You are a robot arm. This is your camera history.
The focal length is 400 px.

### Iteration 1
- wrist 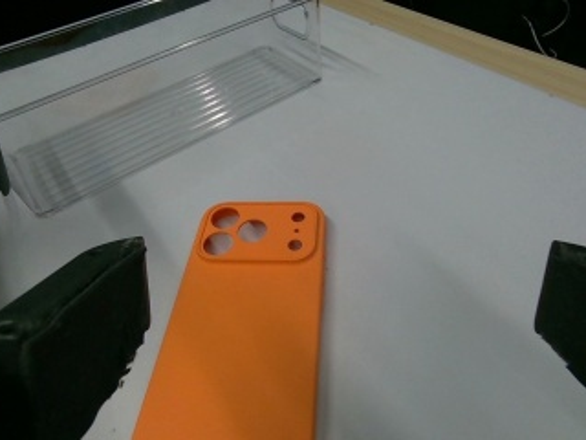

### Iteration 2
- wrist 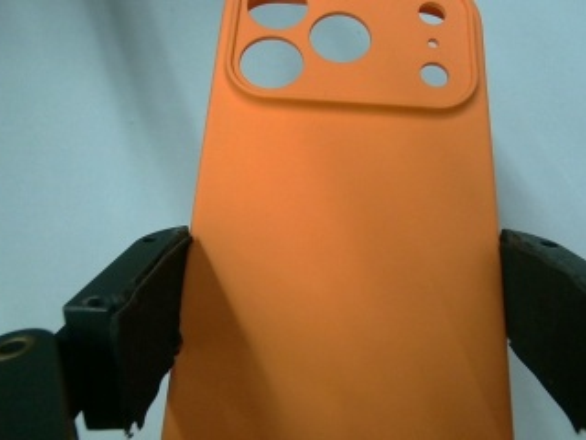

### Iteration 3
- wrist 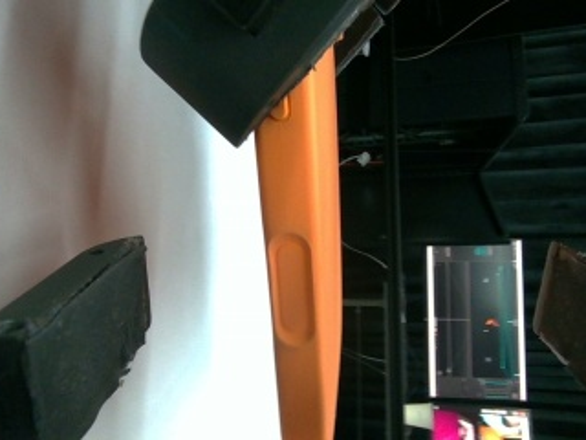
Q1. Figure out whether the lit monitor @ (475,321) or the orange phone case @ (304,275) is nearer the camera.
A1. the orange phone case

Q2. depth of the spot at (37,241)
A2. 0.111 m

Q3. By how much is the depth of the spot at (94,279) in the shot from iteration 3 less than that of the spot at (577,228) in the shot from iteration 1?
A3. 0.157 m

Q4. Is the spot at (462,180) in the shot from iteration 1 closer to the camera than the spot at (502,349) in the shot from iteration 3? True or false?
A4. true

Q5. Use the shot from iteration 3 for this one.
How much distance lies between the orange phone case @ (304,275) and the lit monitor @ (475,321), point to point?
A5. 1.489 m

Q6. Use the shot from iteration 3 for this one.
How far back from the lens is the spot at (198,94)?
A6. 0.062 m

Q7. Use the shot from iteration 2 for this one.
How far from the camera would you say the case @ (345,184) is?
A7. 0.087 m

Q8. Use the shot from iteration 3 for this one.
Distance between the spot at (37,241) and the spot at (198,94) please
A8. 0.078 m

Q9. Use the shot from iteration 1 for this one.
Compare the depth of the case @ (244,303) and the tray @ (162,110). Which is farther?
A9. the tray

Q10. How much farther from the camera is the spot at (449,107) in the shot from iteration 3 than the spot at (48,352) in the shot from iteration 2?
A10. 1.168 m

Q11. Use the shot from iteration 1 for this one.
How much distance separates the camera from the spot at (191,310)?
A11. 0.201 m

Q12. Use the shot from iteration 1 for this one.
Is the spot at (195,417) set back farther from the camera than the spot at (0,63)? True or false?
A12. false

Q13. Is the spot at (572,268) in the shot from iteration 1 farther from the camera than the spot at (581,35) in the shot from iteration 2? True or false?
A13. false

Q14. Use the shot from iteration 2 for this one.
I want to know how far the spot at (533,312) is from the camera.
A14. 0.073 m

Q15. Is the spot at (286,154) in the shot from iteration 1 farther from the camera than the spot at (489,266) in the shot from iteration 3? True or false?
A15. false

